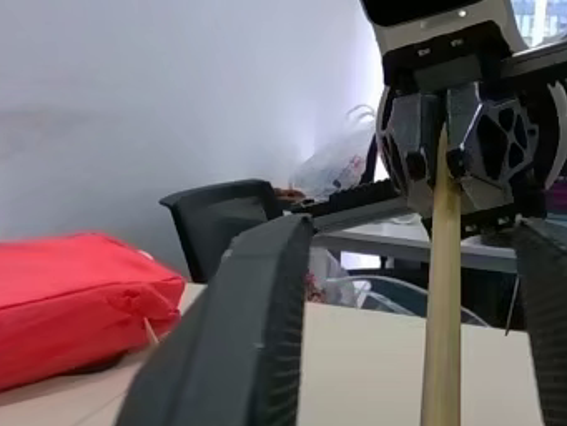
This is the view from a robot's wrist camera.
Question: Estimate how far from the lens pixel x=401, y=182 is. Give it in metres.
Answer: 0.189 metres.

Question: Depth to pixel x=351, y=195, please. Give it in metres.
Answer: 0.218 metres.

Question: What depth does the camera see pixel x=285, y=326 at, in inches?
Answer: 2.9 inches.

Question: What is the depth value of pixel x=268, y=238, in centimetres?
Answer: 8.6 centimetres.

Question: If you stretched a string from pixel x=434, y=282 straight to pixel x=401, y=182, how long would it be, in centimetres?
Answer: 7.5 centimetres.

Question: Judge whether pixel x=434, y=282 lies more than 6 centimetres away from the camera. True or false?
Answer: True.

